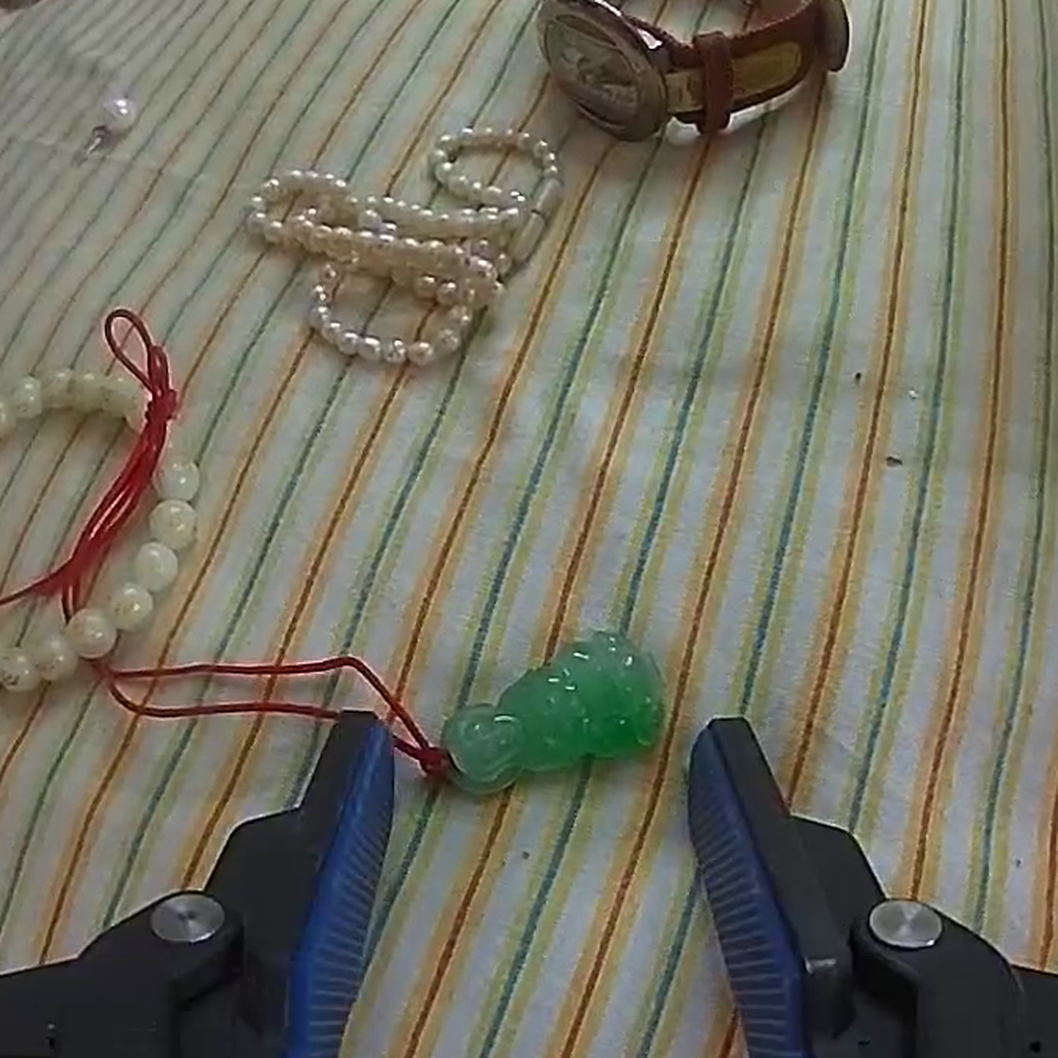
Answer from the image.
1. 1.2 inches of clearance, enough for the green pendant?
Yes.
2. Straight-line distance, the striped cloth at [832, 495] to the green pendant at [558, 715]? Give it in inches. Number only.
2
